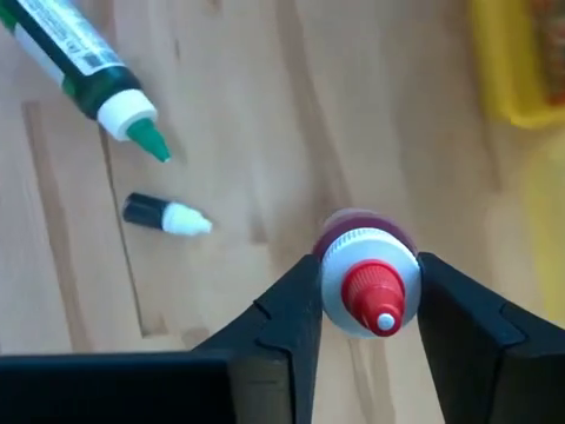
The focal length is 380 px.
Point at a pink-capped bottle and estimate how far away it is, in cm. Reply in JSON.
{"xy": [366, 252], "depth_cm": 9.7}
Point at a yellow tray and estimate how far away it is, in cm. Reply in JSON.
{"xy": [514, 33], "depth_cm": 22.4}
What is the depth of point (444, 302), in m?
0.08
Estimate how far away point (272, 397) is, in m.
0.05
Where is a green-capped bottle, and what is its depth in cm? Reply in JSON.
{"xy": [47, 24], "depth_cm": 19.3}
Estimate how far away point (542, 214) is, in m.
0.23
